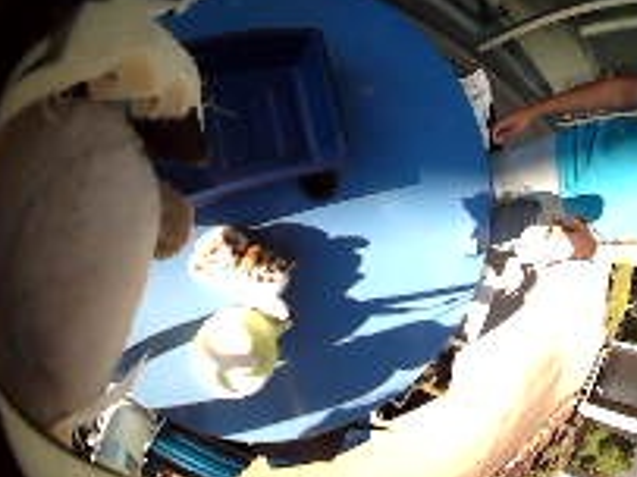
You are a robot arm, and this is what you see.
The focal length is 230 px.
1. If you measured from the camera, how much farther would the surface at (535, 280) be than the surface at (447, 450)?
0.26 m.
2. Measure the surface at (535, 280) to the surface at (594, 340), straight line.
4.84 m.
3. Let me know the depth of the surface at (494, 83).
1.29 m.
4. How much distance separates the camera from the surface at (560, 340)?
2.39 m.
